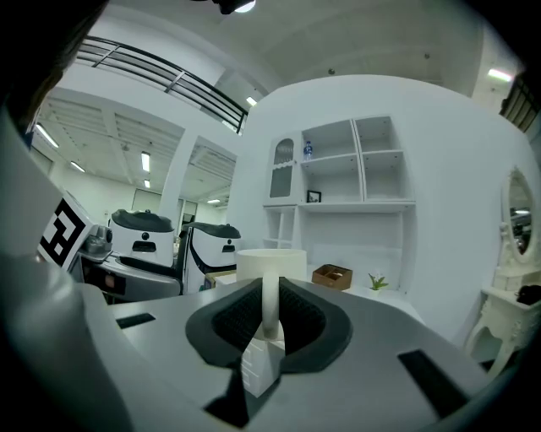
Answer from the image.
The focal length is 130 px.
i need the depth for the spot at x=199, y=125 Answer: Looks like 1.5m.
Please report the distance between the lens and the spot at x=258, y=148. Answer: The spot at x=258, y=148 sits about 1.7m away.
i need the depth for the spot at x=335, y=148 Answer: The camera is 1.0m from the spot at x=335, y=148.
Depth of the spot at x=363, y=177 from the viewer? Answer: Around 0.6m.
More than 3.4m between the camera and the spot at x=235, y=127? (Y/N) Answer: N
